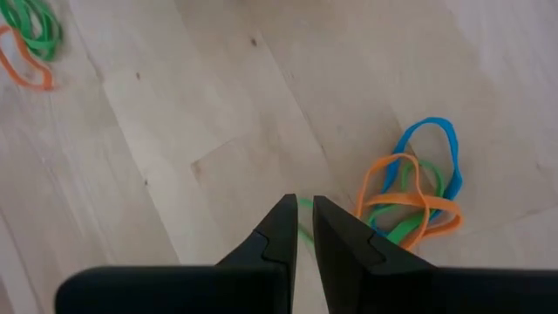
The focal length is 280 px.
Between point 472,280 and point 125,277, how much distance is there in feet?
0.142

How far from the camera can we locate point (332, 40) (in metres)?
0.170

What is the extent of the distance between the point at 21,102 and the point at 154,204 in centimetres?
18.2

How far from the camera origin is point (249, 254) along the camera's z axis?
62mm

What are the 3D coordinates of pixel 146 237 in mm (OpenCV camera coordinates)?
(-109, 65, 231)

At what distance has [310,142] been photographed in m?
0.179

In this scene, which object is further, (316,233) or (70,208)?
(70,208)

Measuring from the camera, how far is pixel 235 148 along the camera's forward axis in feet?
0.647

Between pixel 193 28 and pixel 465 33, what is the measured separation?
171mm

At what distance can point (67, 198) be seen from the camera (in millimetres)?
260

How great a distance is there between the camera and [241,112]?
0.193 meters

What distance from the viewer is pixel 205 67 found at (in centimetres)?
20.1

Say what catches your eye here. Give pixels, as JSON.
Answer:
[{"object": "thin green rubber band", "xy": [304, 208]}]

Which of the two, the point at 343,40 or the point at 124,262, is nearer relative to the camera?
the point at 343,40

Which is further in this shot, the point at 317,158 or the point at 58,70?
the point at 58,70

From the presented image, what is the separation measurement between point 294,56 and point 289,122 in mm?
42

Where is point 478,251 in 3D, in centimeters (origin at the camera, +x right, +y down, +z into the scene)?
(10.8, 5.1, 15.2)

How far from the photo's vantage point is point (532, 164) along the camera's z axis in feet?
0.463
